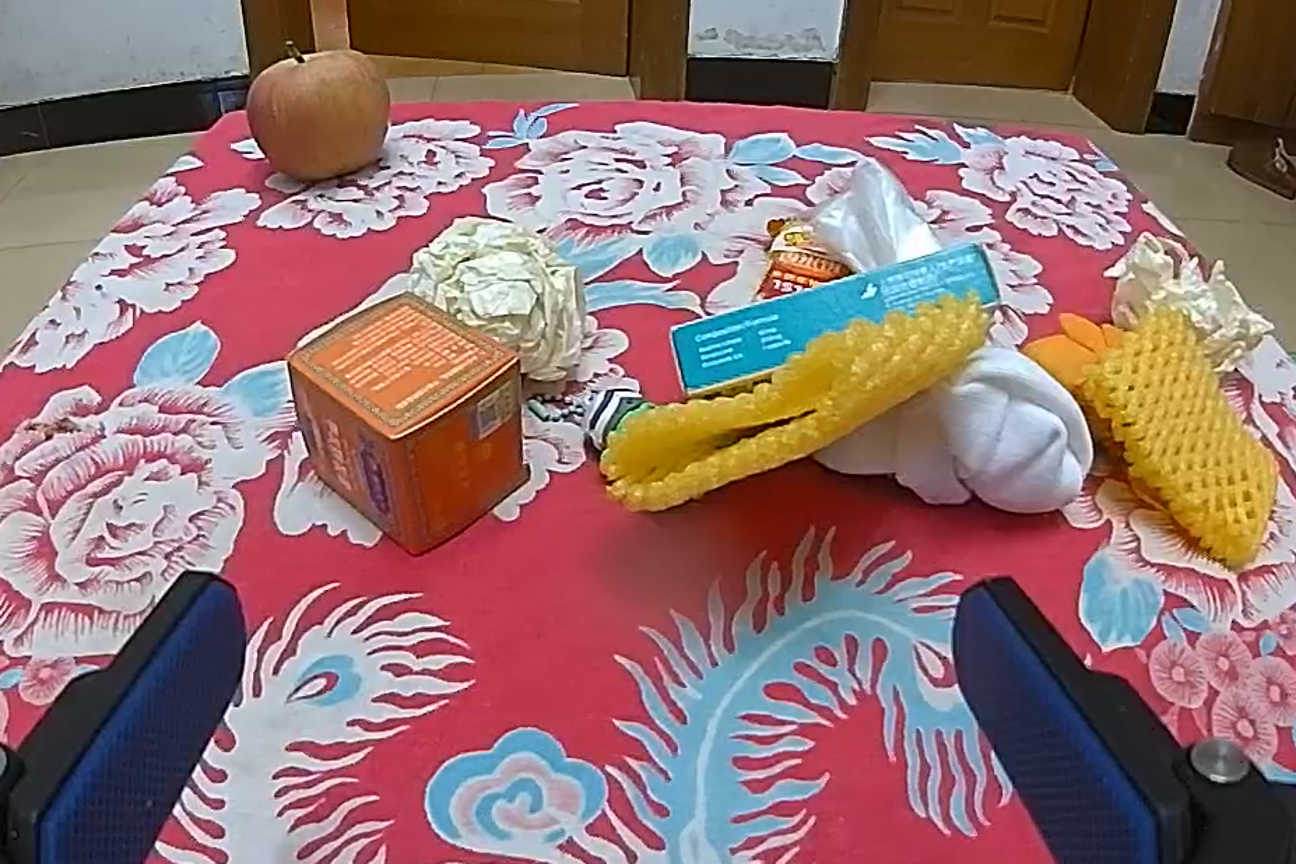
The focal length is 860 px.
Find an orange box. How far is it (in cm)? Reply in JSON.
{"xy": [407, 418], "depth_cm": 20.3}
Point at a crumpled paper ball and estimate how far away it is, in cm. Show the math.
Location: (506, 295)
Edge pixels: (424, 247), (589, 338)
Size in pixels = sqrt((589 - 424)^2 + (338 - 247)^2) = 188 px
Physical size ≈ 6.0 cm
Distance = focal length * physical size / size in pixels = 860 * 6.0 / 188 = 27.4 cm
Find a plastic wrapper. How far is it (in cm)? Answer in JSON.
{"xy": [874, 228], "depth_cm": 28.0}
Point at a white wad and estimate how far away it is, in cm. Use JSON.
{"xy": [977, 438], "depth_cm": 20.7}
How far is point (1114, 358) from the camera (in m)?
0.232
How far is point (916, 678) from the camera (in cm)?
19.2
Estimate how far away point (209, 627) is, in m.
0.097
